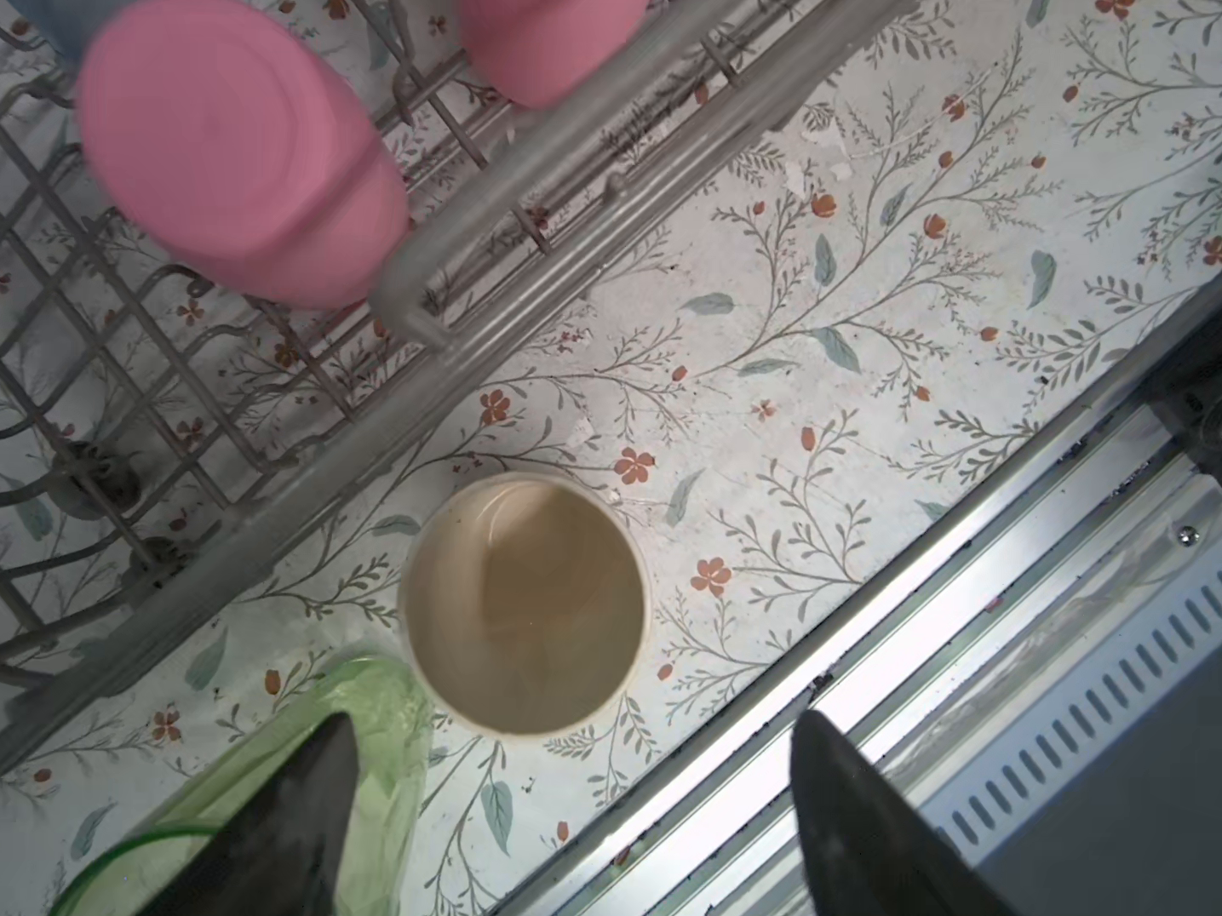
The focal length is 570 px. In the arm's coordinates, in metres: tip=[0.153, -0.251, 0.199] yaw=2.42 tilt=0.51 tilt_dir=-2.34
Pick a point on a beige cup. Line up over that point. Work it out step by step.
Beige cup: pixel (517, 575)
Where the gripper would land: (560, 544)
Gap right in the picture ≈ -0.020 m
Gap up in the picture ≈ -0.014 m
Picture right, in the arm's axes = (cos(yaw), sin(yaw)) = (cos(2.42), sin(2.42)) = (-0.751, 0.661)
Picture up, in the arm's axes = (-sin(yaw), cos(yaw)) = (-0.661, -0.751)
Move = gap right × picture right + gap up × picture up = -0.020 × (-0.751, 0.661) + (-0.014) × (-0.661, -0.751) = (0.024, -0.003) m
Target = tip + move = (0.153, -0.251) + (0.024, -0.003) = (0.177, -0.254) m
Distance to move = √(0.024² + (-0.003)²) = 0.024 m
Lined up before moving (within 0.02 m)? 0.024 ≥ 0.02, so no
